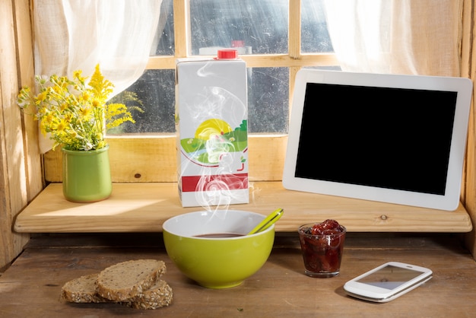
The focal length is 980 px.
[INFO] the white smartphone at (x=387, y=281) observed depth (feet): 4.1
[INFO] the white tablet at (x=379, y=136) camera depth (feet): 4.6
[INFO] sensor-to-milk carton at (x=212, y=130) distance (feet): 4.5
